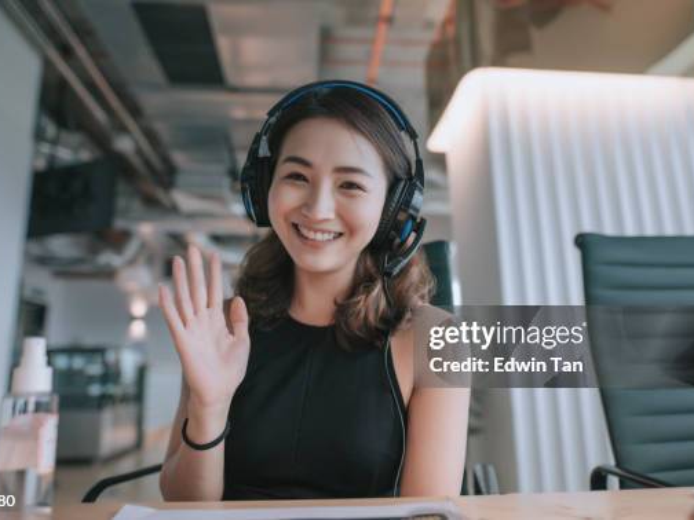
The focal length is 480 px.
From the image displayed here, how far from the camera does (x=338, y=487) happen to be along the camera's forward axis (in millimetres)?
669

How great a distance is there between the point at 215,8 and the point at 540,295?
6.96ft

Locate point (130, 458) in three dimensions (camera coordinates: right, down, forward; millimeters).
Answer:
(-2033, 1864, 4444)

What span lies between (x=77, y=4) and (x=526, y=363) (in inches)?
119

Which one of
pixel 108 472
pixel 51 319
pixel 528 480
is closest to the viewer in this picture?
pixel 528 480

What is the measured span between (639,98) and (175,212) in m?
4.89

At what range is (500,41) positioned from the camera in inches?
62.0

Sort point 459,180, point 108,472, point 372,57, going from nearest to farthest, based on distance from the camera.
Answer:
point 459,180, point 372,57, point 108,472

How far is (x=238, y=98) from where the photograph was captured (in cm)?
330

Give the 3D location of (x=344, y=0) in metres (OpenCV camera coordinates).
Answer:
(-0.01, -1.37, 2.53)

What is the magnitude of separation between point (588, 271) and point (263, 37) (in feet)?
7.64

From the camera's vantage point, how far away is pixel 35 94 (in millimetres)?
2833

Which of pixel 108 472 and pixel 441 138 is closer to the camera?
pixel 441 138

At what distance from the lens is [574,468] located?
1306 millimetres

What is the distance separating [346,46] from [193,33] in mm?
904

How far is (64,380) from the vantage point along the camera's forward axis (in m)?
4.20

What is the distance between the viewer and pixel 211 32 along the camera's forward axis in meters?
2.71

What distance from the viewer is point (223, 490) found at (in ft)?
2.23

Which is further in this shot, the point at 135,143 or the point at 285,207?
the point at 135,143

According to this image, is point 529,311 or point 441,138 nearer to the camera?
point 529,311

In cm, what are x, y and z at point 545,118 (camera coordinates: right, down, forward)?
(54, -38, 131)

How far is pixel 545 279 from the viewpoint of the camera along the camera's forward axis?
1358 millimetres

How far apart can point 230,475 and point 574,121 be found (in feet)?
3.78
